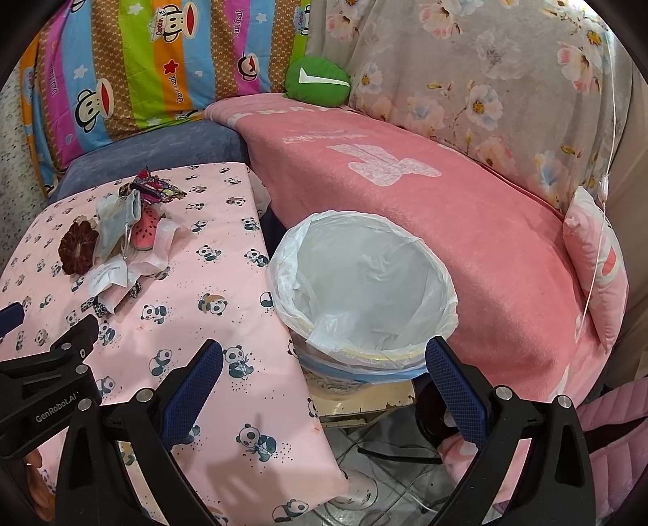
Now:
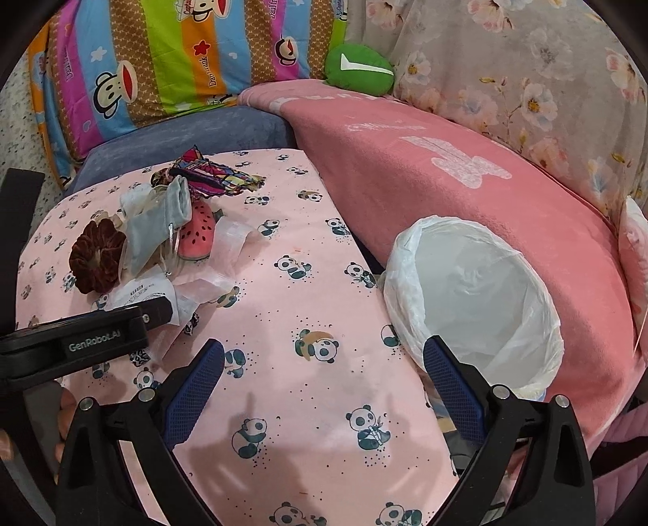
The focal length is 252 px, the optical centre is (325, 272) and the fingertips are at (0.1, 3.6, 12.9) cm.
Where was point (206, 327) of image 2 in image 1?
[146, 292]
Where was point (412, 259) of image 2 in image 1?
[294, 244]
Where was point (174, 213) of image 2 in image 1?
[128, 216]
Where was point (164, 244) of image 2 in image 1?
[123, 238]
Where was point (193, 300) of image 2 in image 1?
[137, 273]
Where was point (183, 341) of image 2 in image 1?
[130, 302]
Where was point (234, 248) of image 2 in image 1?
[167, 240]
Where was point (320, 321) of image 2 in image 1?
[218, 288]
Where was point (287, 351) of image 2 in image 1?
[193, 307]
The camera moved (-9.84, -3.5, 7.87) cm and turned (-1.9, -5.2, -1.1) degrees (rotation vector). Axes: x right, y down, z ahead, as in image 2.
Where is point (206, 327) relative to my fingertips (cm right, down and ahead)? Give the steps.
In image 1: (146, 292)
Lens distortion: large, but it has little effect on this depth
With the camera's turn undone = (146, 292) rotated by (1.9, 5.2, 1.1) degrees = (178, 280)
Shift in y = 280 - 327 = -47 px
Pixels from centre = 280 - 272 = 8 px
Depth = (focal length * move down - pixels from centre * move ahead) / shift = (252 * (-3.5) - 8 * 7.87) / (-47) = (-882 - 62.96) / (-47) = -944.96 / (-47) = 20.1 cm
Right of the camera: about -10.6 cm
Down from the camera: about 4.9 cm
Offset = (right, down, depth) - fingertips = (-10.6, 4.9, 20.1) - (0.1, 3.6, 12.9) = (-10.7, 1.3, 7.2) cm
Would closing now pinch that exact spot? no
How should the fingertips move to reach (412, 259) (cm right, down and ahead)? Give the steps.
In image 1: (294, 244)
Lens distortion: small
With the camera's turn undone = (294, 244) rotated by (1.9, 5.2, 1.1) degrees = (318, 235)
Shift in x = 318 - 412 = -94 px
Pixels from centre = 318 - 325 = -7 px
Depth = (focal length * move right - pixels from centre * move ahead) / shift = (252 * (-9.84) - (-7) * 7.87) / (-94) = (-2479.68 - (-55.09)) / (-94) = -2424.59 / (-94) = 25.8 cm
Right of the camera: about 9.2 cm
Down from the camera: about -1.3 cm
Offset = (right, down, depth) - fingertips = (9.2, -1.3, 25.8) - (0.1, 3.6, 12.9) = (9.1, -4.9, 12.9) cm
Would closing now pinch that exact spot? no
